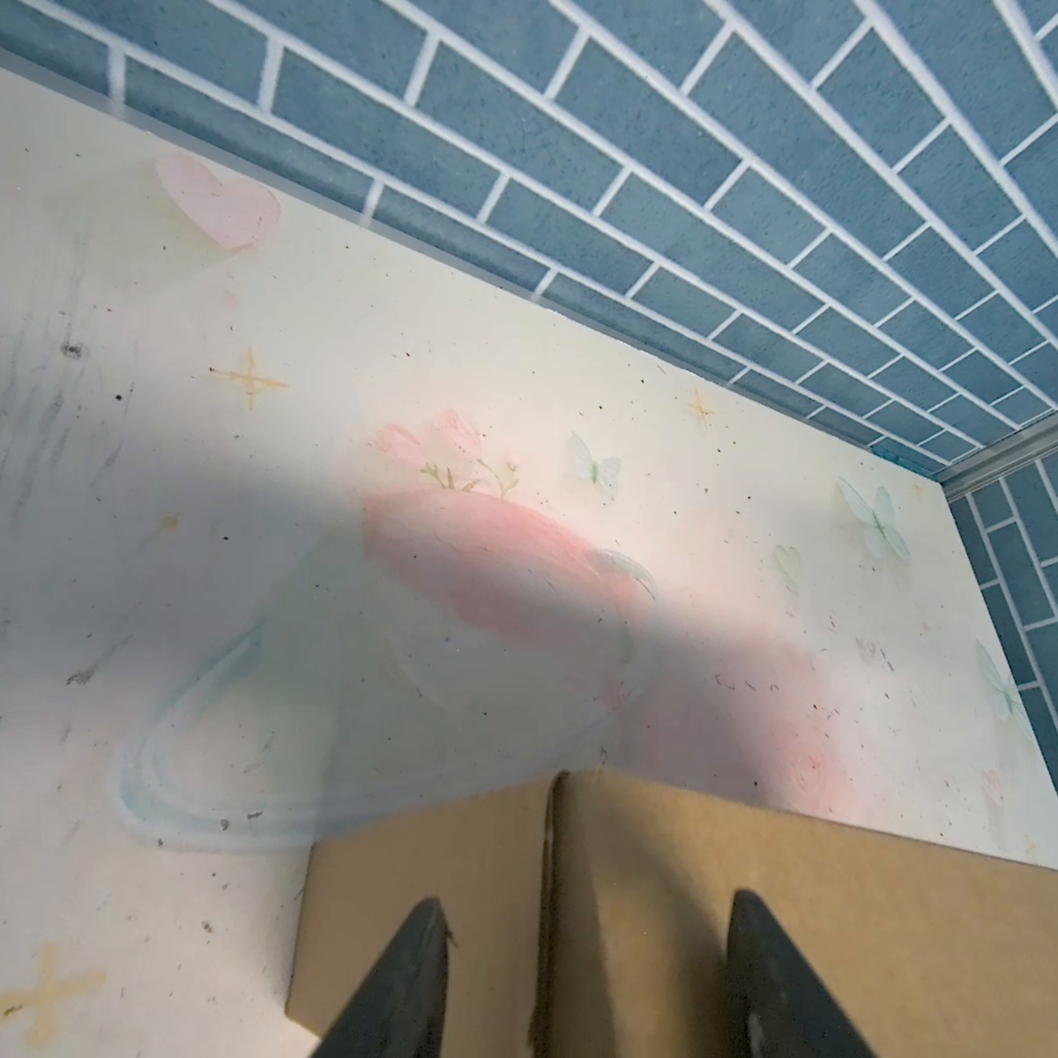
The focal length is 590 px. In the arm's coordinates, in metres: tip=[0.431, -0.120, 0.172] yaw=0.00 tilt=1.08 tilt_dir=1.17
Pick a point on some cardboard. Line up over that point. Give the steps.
Cardboard: at (583, 872)
Spot straight below the gripper: (575, 922)
Error right in the image ≈ -0.001 m
Error up in the image ≈ 0.006 m
Image right, in the arm's axes = (cos(yaw), sin(yaw)) = (cos(0.00), sin(0.00)) = (1.000, 0.000)
Image up, in the arm's axes = (-sin(yaw), cos(yaw)) = (0.000, 1.000)
Move = error right · image right + error up · image up = -0.001 · (1.000, 0.000) + 0.006 · (0.000, 1.000) = (-0.001, 0.006) m
Target = tip + move = (0.431, -0.120) + (-0.001, 0.006) = (0.430, -0.114) m
Length of the move = √((-0.001)² + 0.006²) = 0.006 m
Lined up already (within 0.02 m)? 0.006 < 0.02, so yes
